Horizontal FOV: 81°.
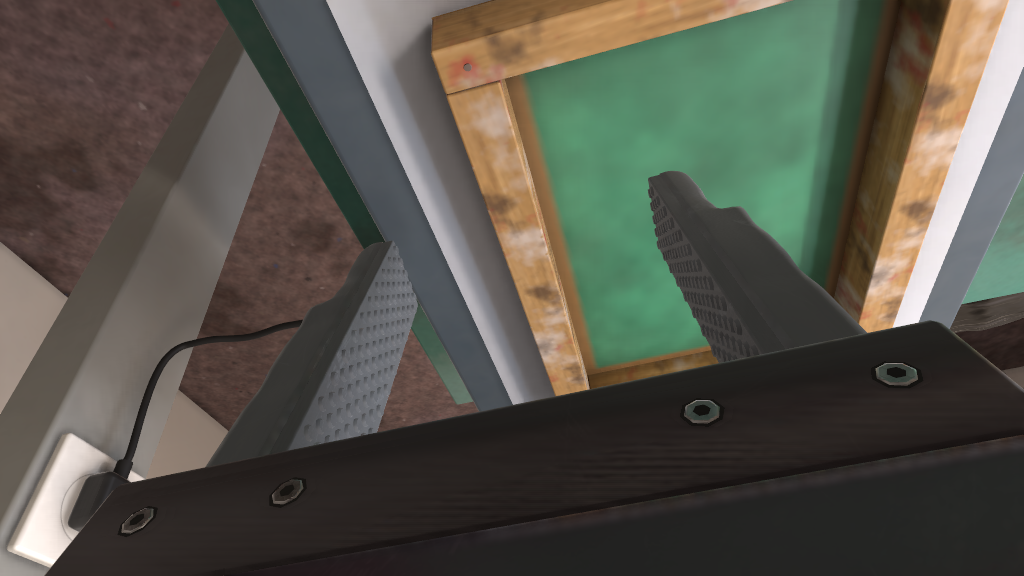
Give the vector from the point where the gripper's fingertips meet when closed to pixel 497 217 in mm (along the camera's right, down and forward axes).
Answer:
(-11, -20, 102)

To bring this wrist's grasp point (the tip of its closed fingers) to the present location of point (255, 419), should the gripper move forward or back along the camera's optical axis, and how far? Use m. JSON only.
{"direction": "back", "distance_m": 0.074}

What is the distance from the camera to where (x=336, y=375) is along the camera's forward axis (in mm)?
124

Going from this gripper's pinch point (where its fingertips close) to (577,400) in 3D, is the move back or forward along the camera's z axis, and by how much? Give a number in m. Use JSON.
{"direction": "back", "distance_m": 0.111}

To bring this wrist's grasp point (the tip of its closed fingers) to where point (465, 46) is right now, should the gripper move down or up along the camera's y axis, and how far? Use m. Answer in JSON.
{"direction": "up", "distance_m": 0.078}

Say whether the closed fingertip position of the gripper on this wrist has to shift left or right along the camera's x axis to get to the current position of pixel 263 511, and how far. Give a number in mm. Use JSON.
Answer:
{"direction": "left", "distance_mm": 34}

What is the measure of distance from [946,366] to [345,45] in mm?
252

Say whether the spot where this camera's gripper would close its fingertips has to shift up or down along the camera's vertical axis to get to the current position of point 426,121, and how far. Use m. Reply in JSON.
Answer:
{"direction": "up", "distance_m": 0.065}

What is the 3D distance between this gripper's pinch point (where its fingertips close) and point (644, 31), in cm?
10.4

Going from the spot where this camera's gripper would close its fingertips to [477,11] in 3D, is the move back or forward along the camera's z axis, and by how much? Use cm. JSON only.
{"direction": "forward", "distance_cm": 5.6}

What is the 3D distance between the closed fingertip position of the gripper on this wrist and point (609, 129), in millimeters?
131

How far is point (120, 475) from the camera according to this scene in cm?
44.9

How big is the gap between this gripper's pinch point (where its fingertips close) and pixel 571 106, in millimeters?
122

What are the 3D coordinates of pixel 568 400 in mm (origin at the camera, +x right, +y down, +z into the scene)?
(7, 14, 75)

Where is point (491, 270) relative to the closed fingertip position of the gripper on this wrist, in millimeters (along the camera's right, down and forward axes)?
(-17, 3, 174)

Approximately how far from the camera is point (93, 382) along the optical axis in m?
0.48

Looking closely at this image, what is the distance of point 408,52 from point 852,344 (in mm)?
233

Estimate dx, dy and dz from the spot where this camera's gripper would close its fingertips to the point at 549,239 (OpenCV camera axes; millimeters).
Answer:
(17, -14, 156)

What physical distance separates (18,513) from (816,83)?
1.777 feet

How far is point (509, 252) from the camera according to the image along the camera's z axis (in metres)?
0.30
